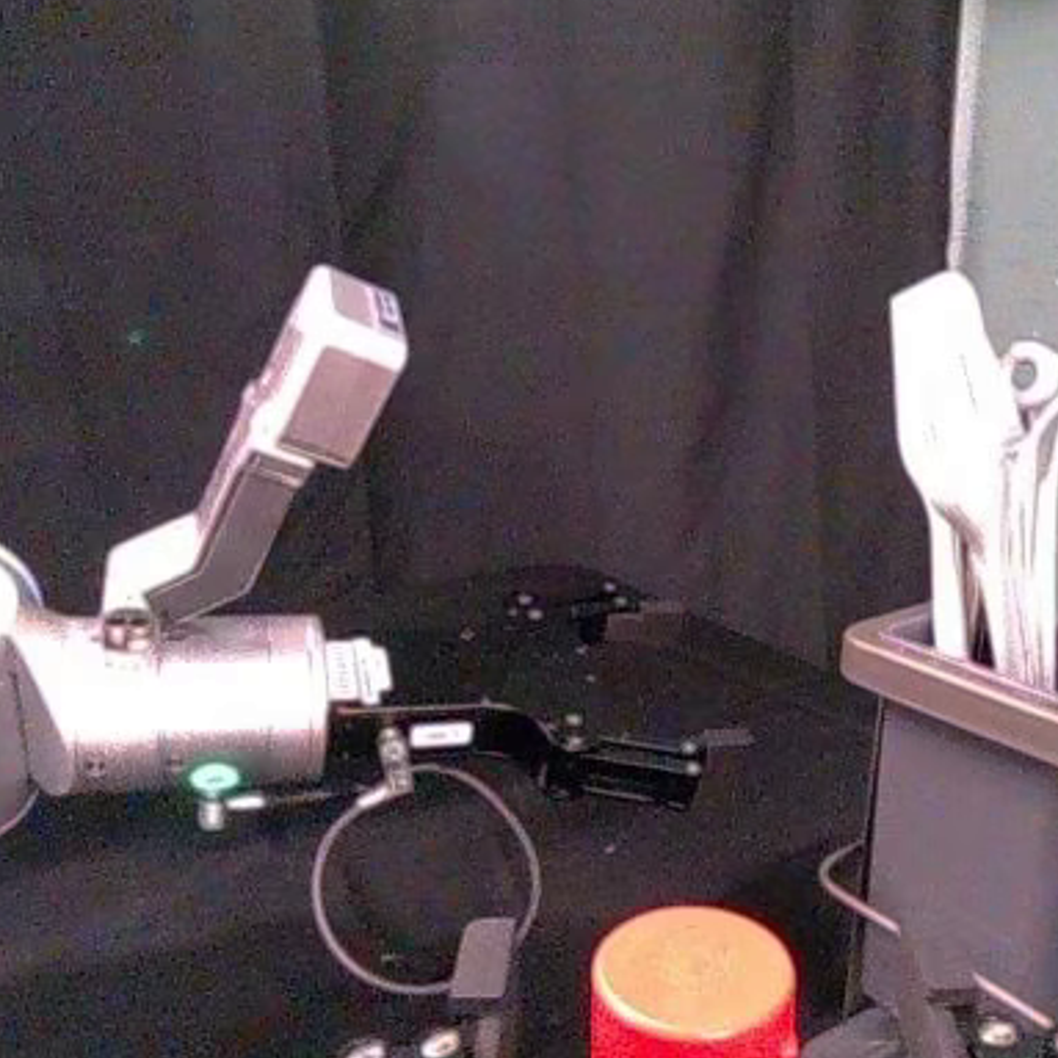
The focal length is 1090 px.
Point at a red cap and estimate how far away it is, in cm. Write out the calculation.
Position in the image: (694, 1037)
Edges: (589, 1038), (799, 1038)
Apparent size = 799 - 589 = 210 px
Physical size ≈ 2.9 cm
Depth = focal length * physical size / apparent size = 1090 * 2.9 / 210 = 15.1 cm
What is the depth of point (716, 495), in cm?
91.4
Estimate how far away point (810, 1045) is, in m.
0.353
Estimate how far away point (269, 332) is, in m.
0.736
